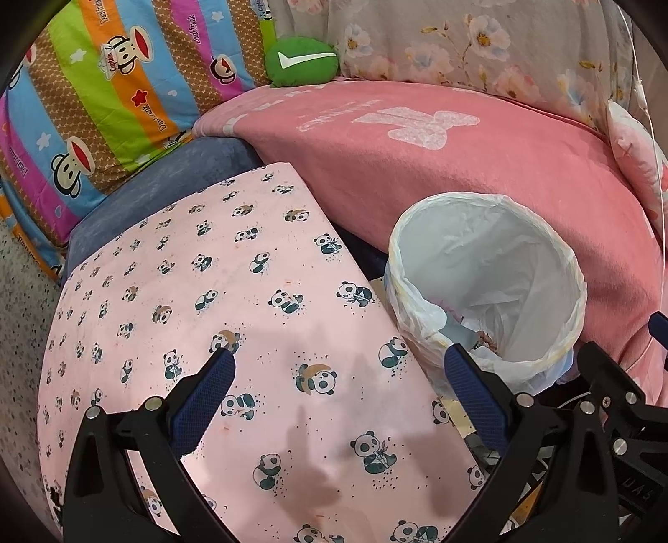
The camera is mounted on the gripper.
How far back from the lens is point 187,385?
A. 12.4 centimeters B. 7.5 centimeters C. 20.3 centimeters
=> B
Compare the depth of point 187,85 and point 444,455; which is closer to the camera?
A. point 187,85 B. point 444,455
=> B
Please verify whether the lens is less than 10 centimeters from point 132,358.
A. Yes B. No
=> B
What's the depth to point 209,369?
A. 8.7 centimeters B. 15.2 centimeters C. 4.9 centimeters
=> A
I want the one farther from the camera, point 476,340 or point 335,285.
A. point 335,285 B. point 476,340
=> B
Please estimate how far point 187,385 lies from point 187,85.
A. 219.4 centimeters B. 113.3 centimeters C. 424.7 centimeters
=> B
